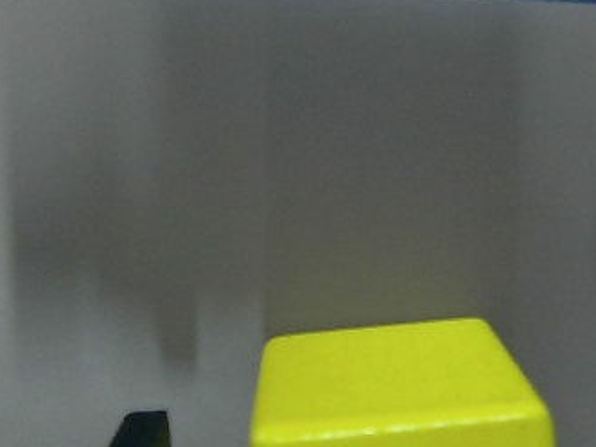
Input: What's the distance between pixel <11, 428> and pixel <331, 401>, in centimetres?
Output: approx. 8.0 centimetres
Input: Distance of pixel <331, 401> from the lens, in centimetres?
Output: approx. 14.5 centimetres
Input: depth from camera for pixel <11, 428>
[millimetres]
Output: approx. 186 millimetres
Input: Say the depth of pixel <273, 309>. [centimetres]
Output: approx. 18.2 centimetres
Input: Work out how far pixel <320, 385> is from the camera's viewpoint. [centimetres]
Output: approx. 15.3 centimetres
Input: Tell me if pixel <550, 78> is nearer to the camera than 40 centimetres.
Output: yes
